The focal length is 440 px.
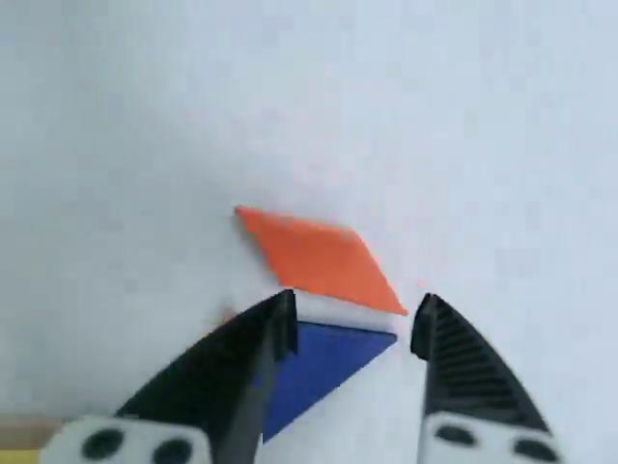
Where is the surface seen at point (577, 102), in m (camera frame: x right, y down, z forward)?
(0.109, -0.049, 0.175)

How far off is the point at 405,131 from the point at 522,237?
6.5 centimetres

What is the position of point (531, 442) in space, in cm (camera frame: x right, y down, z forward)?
(3.8, 3.6, 7.3)

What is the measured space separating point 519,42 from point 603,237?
0.279 feet

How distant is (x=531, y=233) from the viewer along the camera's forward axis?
0.592ft

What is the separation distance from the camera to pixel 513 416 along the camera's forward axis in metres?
0.080

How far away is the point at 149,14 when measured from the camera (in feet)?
0.588

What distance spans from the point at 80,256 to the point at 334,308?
0.112m

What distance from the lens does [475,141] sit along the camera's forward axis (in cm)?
18.0

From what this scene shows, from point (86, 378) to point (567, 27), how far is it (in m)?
0.248

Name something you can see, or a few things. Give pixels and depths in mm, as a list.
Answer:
- blue triangle (319, 362): 182 mm
- orange parallelogram (319, 256): 184 mm

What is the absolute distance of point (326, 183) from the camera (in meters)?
0.183

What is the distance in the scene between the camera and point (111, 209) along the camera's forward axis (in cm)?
18.9

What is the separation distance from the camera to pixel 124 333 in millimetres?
193

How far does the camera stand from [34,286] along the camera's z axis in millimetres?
192
